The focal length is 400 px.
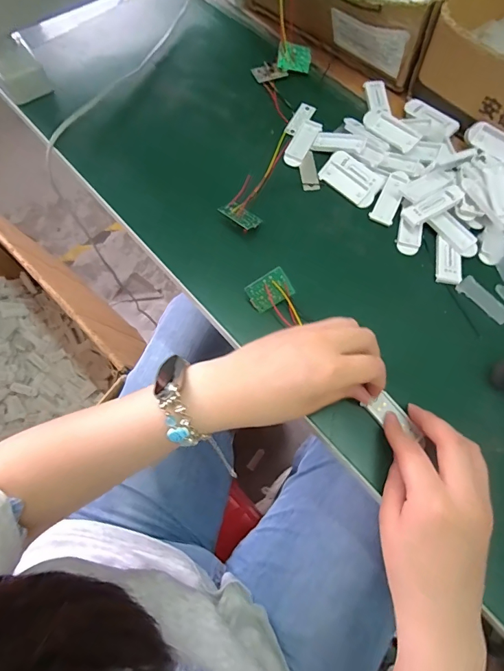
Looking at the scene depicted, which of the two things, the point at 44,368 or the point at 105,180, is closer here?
the point at 105,180

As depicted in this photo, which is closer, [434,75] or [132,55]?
[434,75]

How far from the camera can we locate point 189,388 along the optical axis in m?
0.274

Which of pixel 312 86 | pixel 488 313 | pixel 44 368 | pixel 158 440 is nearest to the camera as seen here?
pixel 158 440

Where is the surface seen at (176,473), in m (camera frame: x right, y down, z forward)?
(-0.090, 0.163, 0.468)

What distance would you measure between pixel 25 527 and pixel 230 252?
272 mm

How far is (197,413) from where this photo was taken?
0.266 metres

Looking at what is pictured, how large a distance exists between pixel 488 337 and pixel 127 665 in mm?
343

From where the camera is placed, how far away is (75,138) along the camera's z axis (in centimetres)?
40.6

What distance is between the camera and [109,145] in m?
0.406

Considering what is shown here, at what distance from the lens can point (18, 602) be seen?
7.89 inches

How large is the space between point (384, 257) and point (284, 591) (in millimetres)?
339

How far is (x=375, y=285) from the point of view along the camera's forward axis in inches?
13.99

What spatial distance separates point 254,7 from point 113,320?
50.8cm

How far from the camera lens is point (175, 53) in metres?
0.452

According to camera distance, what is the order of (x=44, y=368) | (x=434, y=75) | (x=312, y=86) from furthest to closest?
(x=44, y=368)
(x=312, y=86)
(x=434, y=75)

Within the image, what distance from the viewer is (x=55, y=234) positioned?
1258mm

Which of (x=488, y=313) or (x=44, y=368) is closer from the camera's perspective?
(x=488, y=313)

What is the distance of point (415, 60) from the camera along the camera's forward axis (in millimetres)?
388

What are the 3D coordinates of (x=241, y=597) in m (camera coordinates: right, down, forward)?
(-0.010, 0.246, 0.372)

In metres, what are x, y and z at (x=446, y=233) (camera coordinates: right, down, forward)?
(0.176, -0.092, 0.358)

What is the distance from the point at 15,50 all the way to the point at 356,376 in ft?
1.568

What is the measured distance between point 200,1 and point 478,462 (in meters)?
0.576
